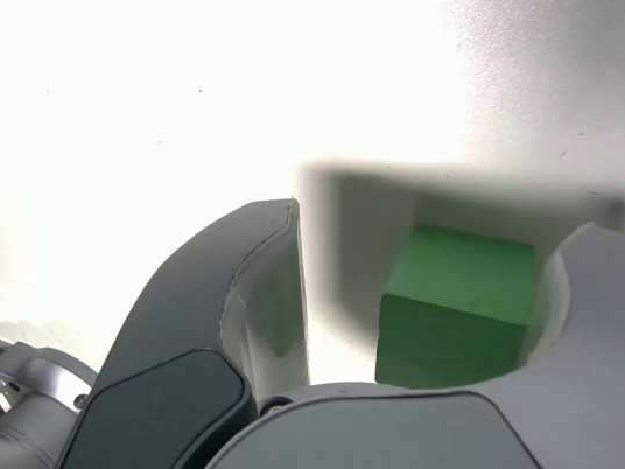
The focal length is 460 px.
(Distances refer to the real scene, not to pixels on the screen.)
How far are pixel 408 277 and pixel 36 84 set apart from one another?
0.18 m

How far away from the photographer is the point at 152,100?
17.7 centimetres

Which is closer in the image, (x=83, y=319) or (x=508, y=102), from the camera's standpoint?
(x=508, y=102)

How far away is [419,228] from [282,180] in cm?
5.3

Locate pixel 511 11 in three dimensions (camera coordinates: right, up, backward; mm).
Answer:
(50, 57, -118)

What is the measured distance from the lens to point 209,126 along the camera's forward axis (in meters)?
0.17

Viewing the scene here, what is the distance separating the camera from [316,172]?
165 millimetres

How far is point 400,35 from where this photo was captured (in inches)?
5.15

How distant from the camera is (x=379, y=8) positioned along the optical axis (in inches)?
5.10

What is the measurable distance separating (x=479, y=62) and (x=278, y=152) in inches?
2.87

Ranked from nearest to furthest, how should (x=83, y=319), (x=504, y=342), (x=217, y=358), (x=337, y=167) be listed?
(x=217, y=358) → (x=504, y=342) → (x=337, y=167) → (x=83, y=319)

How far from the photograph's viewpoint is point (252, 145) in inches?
6.69

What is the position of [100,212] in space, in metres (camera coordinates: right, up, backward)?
(-0.107, 0.011, -0.227)

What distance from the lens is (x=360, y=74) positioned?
5.55 inches

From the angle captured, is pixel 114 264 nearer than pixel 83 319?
Yes

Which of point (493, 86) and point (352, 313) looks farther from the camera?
point (352, 313)

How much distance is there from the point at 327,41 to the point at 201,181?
80 mm

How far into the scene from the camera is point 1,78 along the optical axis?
0.20 meters

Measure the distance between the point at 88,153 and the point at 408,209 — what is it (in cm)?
14.9

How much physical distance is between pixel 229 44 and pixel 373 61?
5.0 cm

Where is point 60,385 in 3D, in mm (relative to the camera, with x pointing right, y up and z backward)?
(-186, -111, -323)

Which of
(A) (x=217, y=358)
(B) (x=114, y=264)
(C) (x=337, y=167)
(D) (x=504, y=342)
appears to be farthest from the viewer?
(B) (x=114, y=264)

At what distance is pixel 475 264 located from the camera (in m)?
0.14
